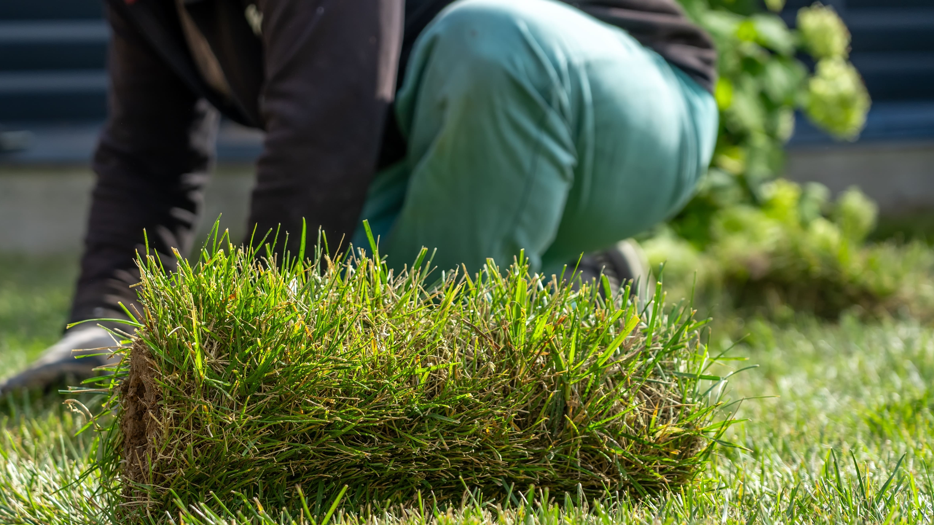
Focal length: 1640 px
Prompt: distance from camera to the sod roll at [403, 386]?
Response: 1071 millimetres

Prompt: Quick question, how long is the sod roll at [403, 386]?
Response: 400 millimetres

